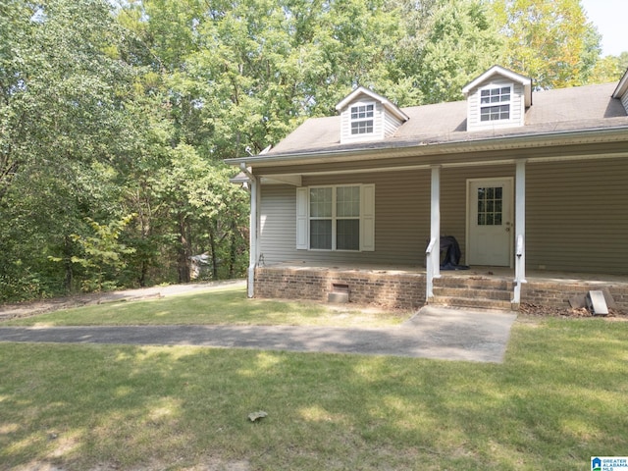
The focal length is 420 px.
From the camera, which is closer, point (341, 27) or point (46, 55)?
point (46, 55)

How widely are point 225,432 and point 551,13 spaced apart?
2738 cm

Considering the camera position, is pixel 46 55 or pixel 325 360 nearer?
pixel 325 360

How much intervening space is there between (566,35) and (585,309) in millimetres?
21853

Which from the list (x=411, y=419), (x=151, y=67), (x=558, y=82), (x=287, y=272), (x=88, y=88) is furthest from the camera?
(x=558, y=82)

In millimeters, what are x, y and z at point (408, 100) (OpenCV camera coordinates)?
(4012, -5716, 17922)

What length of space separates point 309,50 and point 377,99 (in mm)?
8015

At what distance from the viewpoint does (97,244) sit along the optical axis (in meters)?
14.0

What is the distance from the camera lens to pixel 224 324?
6.74 metres

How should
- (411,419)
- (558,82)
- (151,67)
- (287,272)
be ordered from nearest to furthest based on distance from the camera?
(411,419) < (287,272) < (151,67) < (558,82)

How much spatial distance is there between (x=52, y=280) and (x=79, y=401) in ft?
45.2

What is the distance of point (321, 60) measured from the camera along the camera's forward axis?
17344mm

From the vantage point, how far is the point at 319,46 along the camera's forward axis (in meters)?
17.9

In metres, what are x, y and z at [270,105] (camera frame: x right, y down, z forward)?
(-1.77, -5.26, 17.11)

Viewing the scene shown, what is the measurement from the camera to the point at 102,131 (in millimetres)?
12938

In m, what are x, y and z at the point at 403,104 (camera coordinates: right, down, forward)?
(3.82, -5.57, 18.00)

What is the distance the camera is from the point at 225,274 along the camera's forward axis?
21.8 m

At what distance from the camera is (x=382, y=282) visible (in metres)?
8.44

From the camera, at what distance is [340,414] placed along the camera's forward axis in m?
3.23

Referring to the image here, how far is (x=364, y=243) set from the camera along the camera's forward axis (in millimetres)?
10742

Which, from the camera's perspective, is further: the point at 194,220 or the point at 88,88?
the point at 194,220

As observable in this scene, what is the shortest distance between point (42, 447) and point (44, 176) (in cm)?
1103

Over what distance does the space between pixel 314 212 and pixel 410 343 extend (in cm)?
656
